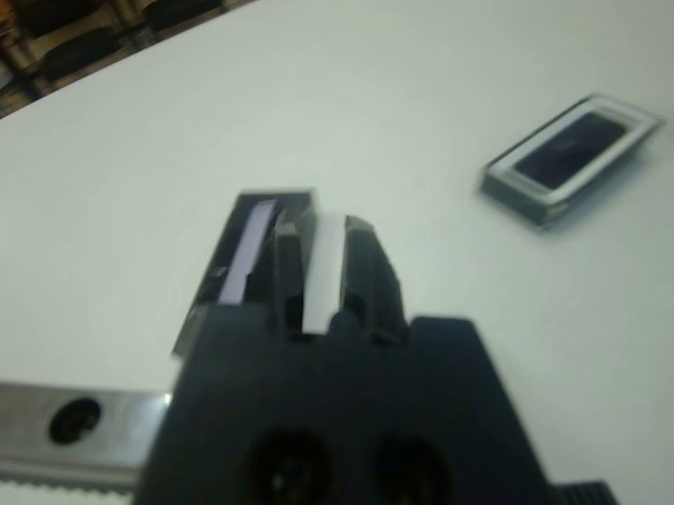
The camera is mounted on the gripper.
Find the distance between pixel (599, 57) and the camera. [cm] Around 25.3 cm
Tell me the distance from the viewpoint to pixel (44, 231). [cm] Around 26.7 cm
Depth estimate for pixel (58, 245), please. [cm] Around 25.3 cm
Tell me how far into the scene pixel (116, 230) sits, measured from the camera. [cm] Around 25.0 cm
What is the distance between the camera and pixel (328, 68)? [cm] Around 32.8 cm
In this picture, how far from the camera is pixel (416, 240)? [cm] Around 19.2 cm
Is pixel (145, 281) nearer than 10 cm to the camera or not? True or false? False
